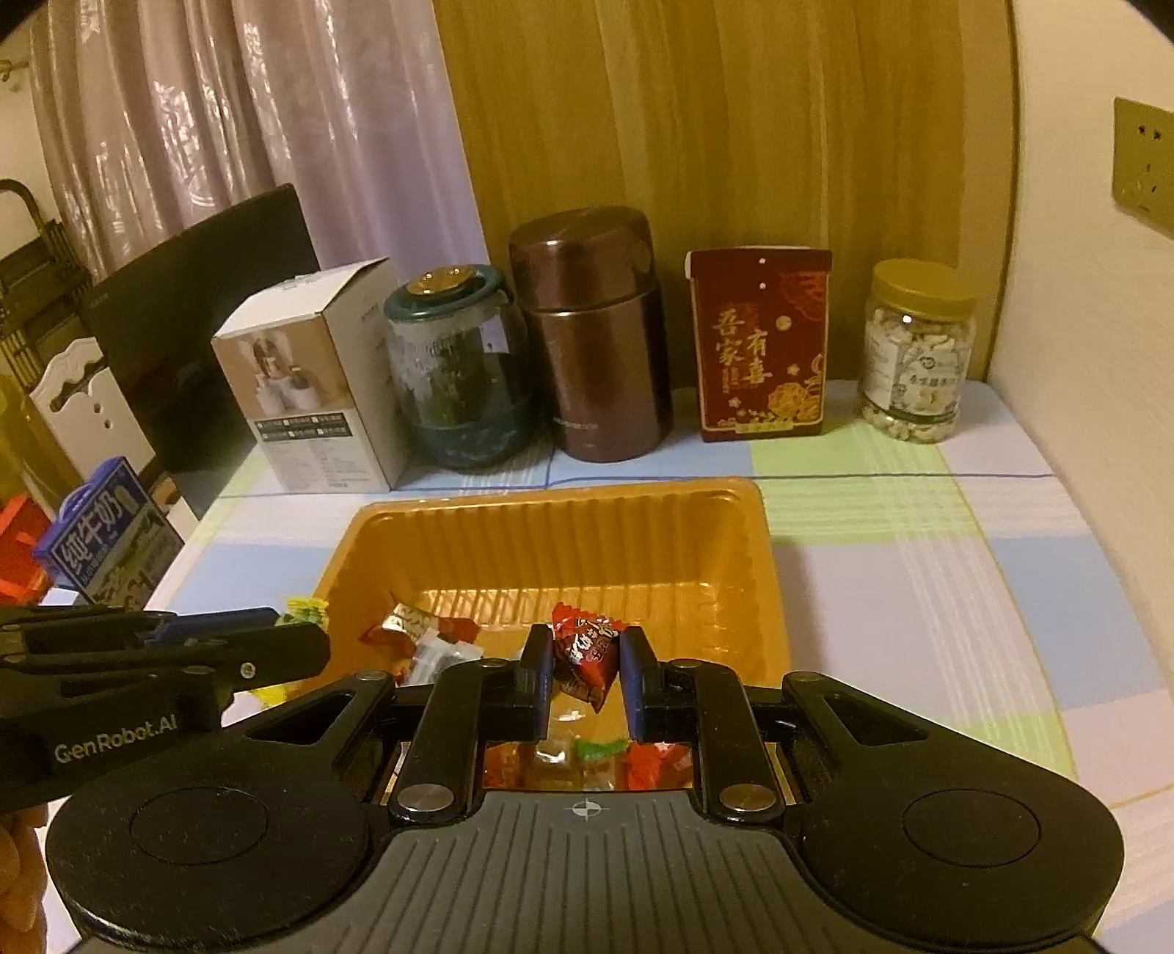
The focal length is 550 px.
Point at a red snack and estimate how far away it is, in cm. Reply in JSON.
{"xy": [585, 637], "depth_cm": 13.5}
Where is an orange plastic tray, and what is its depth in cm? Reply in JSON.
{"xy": [674, 558], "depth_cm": 34.4}
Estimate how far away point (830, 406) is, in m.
0.469
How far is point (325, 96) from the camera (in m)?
0.972
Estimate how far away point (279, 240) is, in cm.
68.1
